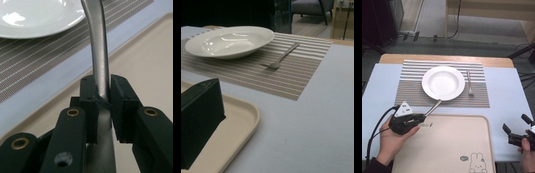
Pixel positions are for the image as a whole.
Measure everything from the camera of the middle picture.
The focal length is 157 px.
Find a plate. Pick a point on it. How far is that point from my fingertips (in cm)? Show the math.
Where the fingertips would meet: pixel (301, 95), depth ≈ 11.2 cm
Plate: pixel (230, 40), depth ≈ 44.6 cm
Ahead = object depth − fingertip depth = 44.6 − 11.2 = 33.4 cm
Right of the fingertips ≈ -17.6 cm
Down from the fingertips ≈ -13.7 cm
Distance = √(ahead² + right² + down²) = √(33.4² + (-17.6)² + (-13.7)²) = 40.2 cm
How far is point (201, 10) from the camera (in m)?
1.106
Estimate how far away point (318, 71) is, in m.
0.314
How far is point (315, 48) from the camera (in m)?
0.412
